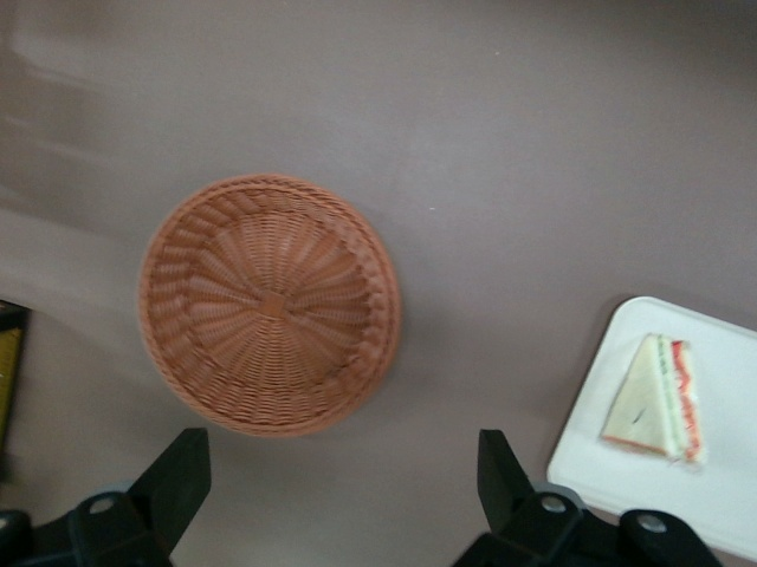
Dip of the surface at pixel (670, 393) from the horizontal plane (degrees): 45
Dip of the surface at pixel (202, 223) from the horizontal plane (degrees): 55
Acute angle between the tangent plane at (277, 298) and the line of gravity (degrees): 87
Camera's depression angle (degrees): 82
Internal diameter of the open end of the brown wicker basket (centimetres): 27
